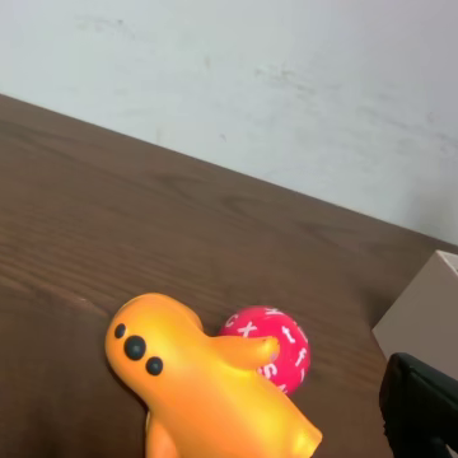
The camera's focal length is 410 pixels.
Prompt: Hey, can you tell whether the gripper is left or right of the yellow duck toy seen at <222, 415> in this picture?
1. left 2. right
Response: 1. left

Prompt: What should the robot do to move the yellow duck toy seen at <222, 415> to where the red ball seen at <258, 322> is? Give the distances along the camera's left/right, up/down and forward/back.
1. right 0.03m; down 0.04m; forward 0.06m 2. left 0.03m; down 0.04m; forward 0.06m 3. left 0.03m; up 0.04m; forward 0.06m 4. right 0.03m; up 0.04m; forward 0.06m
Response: 4. right 0.03m; up 0.04m; forward 0.06m

